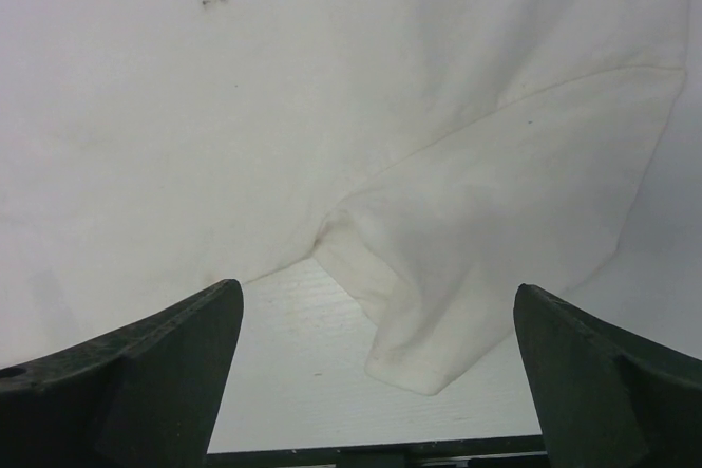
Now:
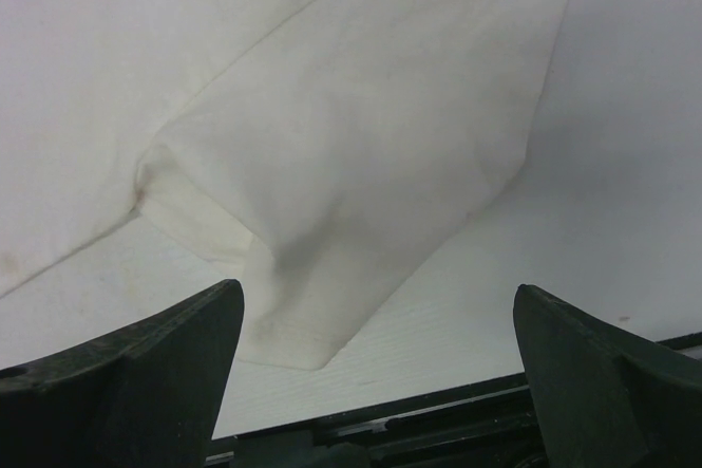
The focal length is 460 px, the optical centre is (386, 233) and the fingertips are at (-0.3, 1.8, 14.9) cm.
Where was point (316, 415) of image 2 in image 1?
[410, 440]
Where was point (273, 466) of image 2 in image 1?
out of view
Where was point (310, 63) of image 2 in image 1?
[459, 165]
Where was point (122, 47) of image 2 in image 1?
[328, 141]
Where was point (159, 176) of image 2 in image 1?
[334, 231]
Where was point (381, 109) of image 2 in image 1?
[508, 200]
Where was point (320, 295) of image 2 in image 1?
[444, 336]
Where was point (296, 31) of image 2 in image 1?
[452, 143]
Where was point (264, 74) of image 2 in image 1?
[425, 169]
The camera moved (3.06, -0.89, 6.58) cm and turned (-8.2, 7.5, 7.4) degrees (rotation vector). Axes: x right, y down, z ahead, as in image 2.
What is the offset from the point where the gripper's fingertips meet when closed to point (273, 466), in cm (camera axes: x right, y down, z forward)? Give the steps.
Match in image 1: out of view, so can't triangulate
Depth by eye ≈ 26.7 cm
Right of the camera = (x − centre x) × depth / focal length = (273 − 386) × 26.7 / 460 = -6.6 cm
Down from the camera = (y − centre y) × depth / focal length = (466 − 233) × 26.7 / 460 = 13.5 cm
From the fingertips = (right, down, depth) − fingertips = (-6.6, 13.5, 26.7) − (-0.3, 1.8, 14.9) = (-6.3, 11.7, 11.8) cm
Would the fingertips close on that exact spot? no
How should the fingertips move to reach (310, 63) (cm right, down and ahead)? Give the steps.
Match in image 1: (459, 165)
Lens distortion: small
Without the rotation = (459, 165) rotated by (8.2, -7.5, -7.4) degrees = (386, 92)
Disparity in x = 386 − 310 = 76 px
Pixels from centre = 386 − 386 = 0 px
Depth = (focal length × move right − pixels from centre × move ahead) / disparity = (460 × 3.06 − 0 × 6.58) / 76 = (1407.6 − 0) / 76 = 1407.6 / 76 = 18.5 cm
Right of the camera = (x − centre x) × depth / focal length = (310 − 386) × 18.5 / 460 = -3.1 cm
Down from the camera = (y − centre y) × depth / focal length = (63 − 233) × 18.5 / 460 = -6.8 cm
From the fingertips = (right, down, depth) − fingertips = (-3.1, -6.8, 18.5) − (-0.3, 1.8, 14.9) = (-2.8, -8.6, 3.6) cm
Would the fingertips close on that exact spot? no
